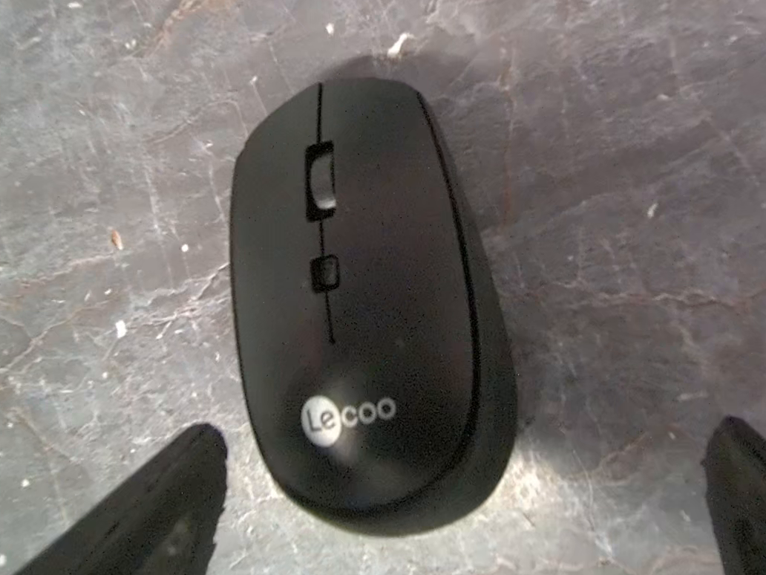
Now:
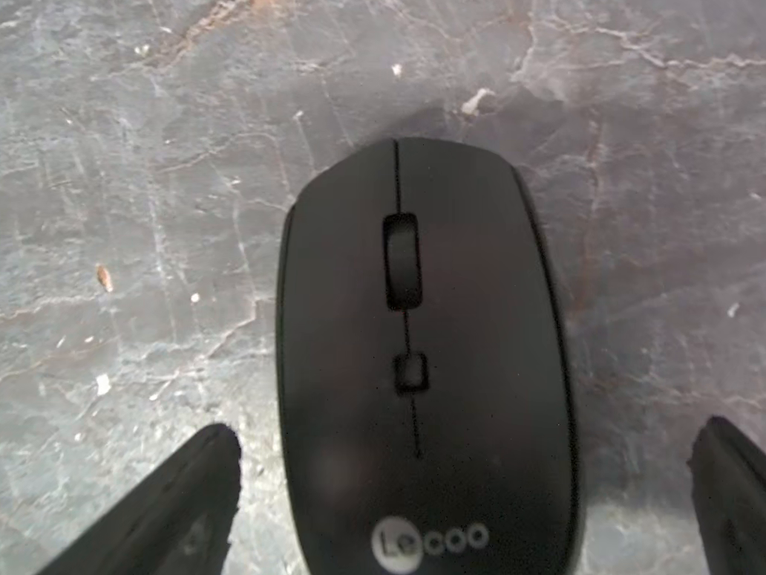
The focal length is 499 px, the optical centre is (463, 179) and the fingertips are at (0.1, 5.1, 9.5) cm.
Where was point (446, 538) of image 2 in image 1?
[359, 412]
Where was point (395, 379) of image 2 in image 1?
[313, 280]
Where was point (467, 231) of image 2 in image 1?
[374, 148]
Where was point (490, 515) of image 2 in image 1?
[397, 390]
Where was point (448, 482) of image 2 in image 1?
[358, 363]
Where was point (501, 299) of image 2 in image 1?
[400, 203]
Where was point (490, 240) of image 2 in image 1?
[392, 154]
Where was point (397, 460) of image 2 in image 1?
[315, 347]
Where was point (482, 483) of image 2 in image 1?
[389, 363]
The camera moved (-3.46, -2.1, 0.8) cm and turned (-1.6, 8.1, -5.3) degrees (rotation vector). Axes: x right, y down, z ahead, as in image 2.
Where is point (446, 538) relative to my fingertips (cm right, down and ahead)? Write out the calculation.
Match in image 1: (359, 412)
Lens distortion: small
Without the rotation = (359, 412) rotated by (1.6, -8.1, 5.3) degrees = (263, 391)
Parallax in x = 263 − 446 = -183 px
Pixels from centre = 263 − 463 = -200 px
Depth = (focal length × move right − pixels from centre × move ahead) ÷ parallax = (499 × (-3.46) − (-200) × 0.8) ÷ (-183) = (-1726.54 − (-160)) ÷ (-183) = -1566.54 ÷ (-183) = 8.6 cm
Right of the camera ≈ -0.3 cm
Down from the camera ≈ 5.8 cm
From the fingertips = (right, down, depth) − fingertips = (-0.3, 5.8, 8.6) − (0.1, 5.1, 9.5) = (-0.4, 0.7, -0.9) cm
Between the fingers? yes
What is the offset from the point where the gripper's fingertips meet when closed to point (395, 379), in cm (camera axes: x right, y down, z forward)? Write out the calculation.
Match in image 1: (313, 280)
Lens distortion: small
Without the rotation = (313, 280) rotated by (1.6, -8.1, 5.3) degrees = (224, 252)
Parallax in x = 224 − 395 = -171 px
Pixels from centre = 224 − 463 = -239 px
Depth = (focal length × move right − pixels from centre × move ahead) ÷ parallax = (499 × (-3.46) − (-239) × 0.8) ÷ (-171) = (-1726.54 − (-191.2)) ÷ (-171) = -1535.34 ÷ (-171) = 9.0 cm
Right of the camera ≈ -1.2 cm
Down from the camera ≈ 3.4 cm
From the fingertips = (right, down, depth) − fingertips = (-1.2, 3.4, 9.0) − (0.1, 5.1, 9.5) = (-1.3, -1.7, -0.5) cm
Between the fingers? maybe
